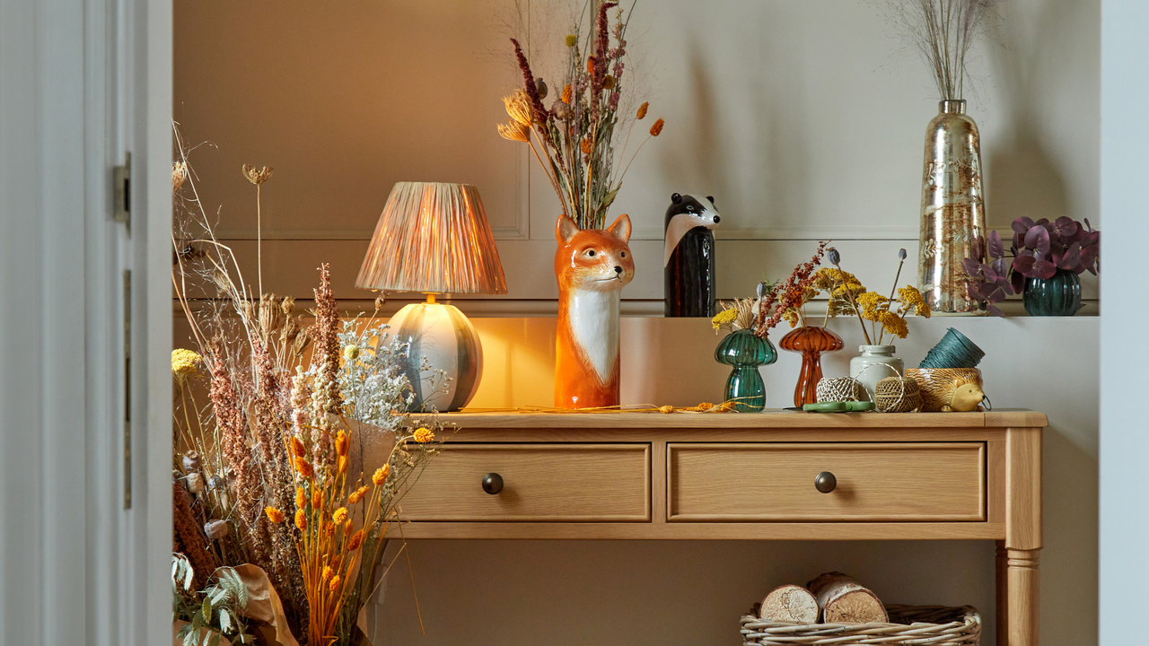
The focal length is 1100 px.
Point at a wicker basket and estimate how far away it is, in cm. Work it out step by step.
Position in the image: (873, 633)
Edges: (742, 636), (979, 624)
Apparent span = sqrt((979 - 742)^2 + (636 - 624)^2) = 237 px
Real span: about 34.5 cm
Depth = focal length * real span / apparent span = 1100 * 34.5 / 237 = 160.1 cm
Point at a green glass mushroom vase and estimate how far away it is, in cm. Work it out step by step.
Position in the image: (746, 368)
Edges: (742, 330), (749, 412)
Apparent span = sqrt((749 - 742)^2 + (412 - 330)^2) = 82 px
Real span: about 12.6 cm
Depth = focal length * real span / apparent span = 1100 * 12.6 / 82 = 169.0 cm
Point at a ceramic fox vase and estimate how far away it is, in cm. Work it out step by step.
Position in the image: (590, 310)
Edges: (583, 407), (594, 230)
Apparent span = sqrt((594 - 583)^2 + (407 - 230)^2) = 177 px
Real span: about 27.7 cm
Depth = focal length * real span / apparent span = 1100 * 27.7 / 177 = 172.1 cm
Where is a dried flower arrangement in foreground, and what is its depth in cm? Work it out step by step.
Position in the image: (283, 446)
Edges: (177, 129), (315, 644)
Apparent span = sqrt((315 - 177)^2 + (644 - 129)^2) = 533 px
Real span: about 64.7 cm
Depth = focal length * real span / apparent span = 1100 * 64.7 / 533 = 133.5 cm
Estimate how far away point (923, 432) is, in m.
1.60
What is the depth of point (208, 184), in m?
1.95
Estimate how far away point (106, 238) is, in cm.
93.0
